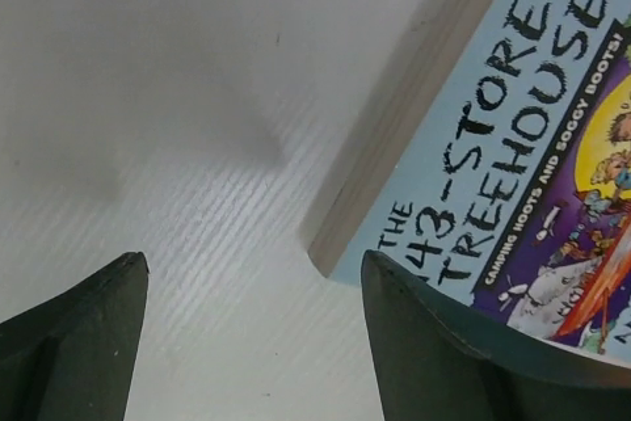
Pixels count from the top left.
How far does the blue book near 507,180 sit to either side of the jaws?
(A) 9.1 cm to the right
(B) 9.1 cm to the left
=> (A)
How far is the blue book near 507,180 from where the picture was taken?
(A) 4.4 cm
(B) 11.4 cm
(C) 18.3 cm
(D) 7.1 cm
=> (C)
